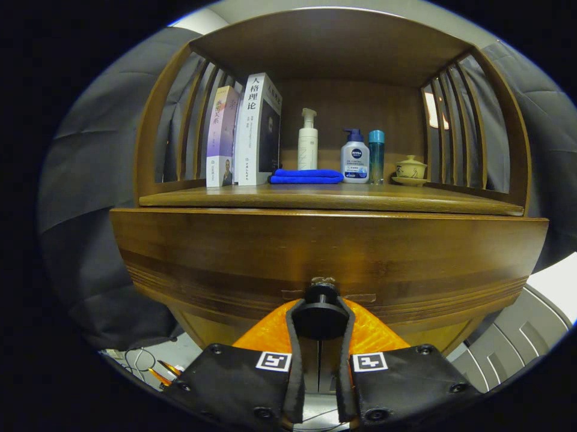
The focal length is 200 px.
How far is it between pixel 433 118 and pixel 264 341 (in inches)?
23.47

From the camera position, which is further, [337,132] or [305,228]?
[337,132]

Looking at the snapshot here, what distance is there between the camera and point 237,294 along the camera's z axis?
18.2cm

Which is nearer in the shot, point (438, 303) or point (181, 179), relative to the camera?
point (438, 303)

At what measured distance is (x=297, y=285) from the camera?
0.539 ft

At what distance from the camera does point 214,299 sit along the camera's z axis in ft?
0.619

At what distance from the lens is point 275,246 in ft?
0.528

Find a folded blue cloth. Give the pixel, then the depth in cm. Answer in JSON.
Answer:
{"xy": [306, 176], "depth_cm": 35.2}

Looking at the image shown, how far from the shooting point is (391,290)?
0.488ft

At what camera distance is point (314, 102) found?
456 mm

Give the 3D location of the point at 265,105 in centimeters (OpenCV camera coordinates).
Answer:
(-5.6, -24.3, 32.2)

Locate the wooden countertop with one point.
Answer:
(447, 203)

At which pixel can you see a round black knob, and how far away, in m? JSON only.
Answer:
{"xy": [321, 312], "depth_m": 0.112}

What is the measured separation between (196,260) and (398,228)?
0.621ft

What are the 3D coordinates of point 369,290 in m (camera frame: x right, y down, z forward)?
(0.070, 0.076, 0.153)

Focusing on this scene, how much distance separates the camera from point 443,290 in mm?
136

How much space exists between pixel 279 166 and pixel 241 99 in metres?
0.214

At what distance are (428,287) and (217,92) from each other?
1.589 ft

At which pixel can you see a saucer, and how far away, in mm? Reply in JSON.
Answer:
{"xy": [410, 182], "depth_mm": 369}

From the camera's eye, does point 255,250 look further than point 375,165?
No

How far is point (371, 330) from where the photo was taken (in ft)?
0.284

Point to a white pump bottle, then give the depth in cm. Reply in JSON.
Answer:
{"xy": [309, 141], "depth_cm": 38.8}

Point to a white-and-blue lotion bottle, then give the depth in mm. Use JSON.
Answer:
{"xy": [354, 158], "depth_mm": 373}
